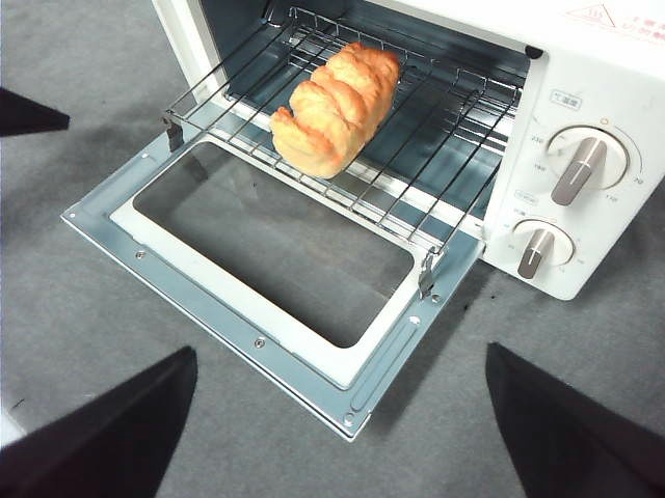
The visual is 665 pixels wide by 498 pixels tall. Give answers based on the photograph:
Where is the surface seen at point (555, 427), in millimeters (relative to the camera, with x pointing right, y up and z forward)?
(40, -34, 88)

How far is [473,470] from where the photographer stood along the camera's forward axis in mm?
297

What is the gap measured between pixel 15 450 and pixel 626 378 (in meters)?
0.350

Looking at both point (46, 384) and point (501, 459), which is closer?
point (501, 459)

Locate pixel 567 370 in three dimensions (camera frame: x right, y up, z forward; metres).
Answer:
(0.156, -0.085, 0.324)

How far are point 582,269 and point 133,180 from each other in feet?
1.152

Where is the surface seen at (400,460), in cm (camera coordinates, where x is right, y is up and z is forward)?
(3.9, -13.8, 30.4)

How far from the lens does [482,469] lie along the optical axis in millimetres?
297

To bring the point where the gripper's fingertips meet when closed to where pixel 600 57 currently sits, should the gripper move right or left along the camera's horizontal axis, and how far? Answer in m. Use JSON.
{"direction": "right", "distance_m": 0.104}

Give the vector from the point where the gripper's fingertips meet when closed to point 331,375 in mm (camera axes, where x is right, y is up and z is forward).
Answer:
(-7, -51, 172)

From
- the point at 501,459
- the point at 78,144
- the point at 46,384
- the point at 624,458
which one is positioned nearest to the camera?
the point at 624,458

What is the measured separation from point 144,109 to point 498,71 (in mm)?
361

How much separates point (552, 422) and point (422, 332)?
0.720ft

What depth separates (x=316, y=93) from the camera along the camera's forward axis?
0.314m

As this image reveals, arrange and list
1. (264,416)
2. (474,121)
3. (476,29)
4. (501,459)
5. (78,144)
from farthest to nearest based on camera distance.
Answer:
1. (78,144)
2. (474,121)
3. (264,416)
4. (501,459)
5. (476,29)

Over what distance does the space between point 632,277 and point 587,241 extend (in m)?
0.125

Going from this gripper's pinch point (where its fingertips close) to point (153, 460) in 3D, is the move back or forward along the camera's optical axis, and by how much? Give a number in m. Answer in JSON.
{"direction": "back", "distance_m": 0.024}

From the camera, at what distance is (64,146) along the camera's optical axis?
0.486 meters

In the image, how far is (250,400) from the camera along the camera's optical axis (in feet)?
1.093

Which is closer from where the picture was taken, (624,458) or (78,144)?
(624,458)

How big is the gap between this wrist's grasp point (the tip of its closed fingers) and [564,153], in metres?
0.169

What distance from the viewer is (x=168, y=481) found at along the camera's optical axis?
1.011 ft

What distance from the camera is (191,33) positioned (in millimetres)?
385

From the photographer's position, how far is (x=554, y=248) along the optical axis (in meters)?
0.284

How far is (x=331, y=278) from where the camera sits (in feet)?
1.247

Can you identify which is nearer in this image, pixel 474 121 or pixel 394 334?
pixel 394 334

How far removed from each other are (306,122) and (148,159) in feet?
0.591
